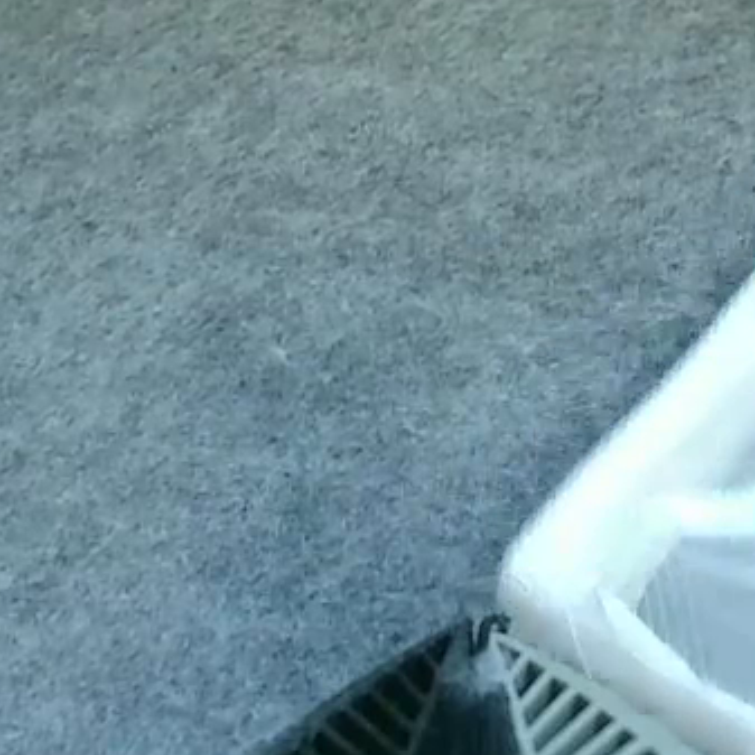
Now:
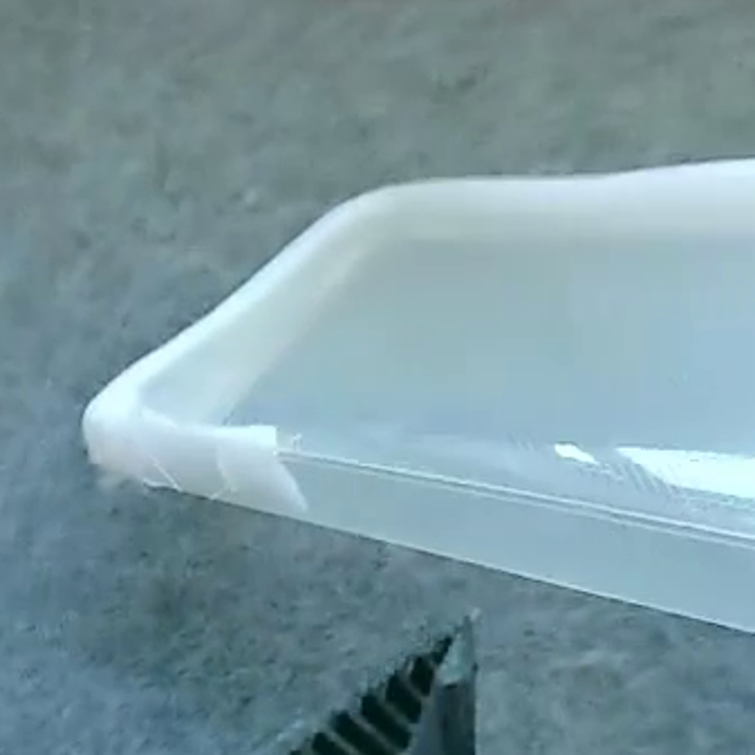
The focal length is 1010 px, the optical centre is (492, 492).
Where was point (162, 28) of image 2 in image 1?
out of view
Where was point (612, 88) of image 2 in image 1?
out of view
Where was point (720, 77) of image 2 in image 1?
out of view
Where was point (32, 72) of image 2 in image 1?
out of view
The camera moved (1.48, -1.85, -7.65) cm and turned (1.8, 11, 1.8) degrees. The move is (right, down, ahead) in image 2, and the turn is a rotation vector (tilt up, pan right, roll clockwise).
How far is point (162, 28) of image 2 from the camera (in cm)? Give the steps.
In image 1: out of view, so can't triangulate
Depth ≈ 38.0 cm
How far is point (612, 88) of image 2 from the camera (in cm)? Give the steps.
In image 1: out of view, so can't triangulate
Depth ≈ 34.8 cm
